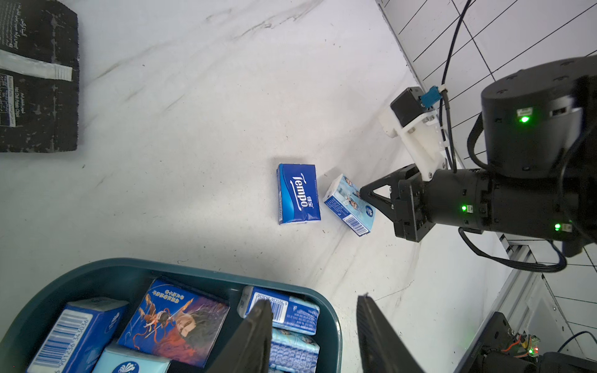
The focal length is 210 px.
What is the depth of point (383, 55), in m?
0.446
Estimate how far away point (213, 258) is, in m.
0.236
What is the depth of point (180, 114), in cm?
25.6
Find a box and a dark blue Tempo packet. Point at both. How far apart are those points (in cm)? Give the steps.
Box: at (353, 210), depth ≈ 28.4 cm
Dark blue Tempo packet: at (297, 179), depth ≈ 26.8 cm
Gap in the image plane ≈ 8.4 cm
Depth gap = 28.4 − 26.8 = 1.6 cm
Straight-line distance = √(gap in the image plane² + depth gap²) = √(8.4² + 1.6²) = 8.6 cm
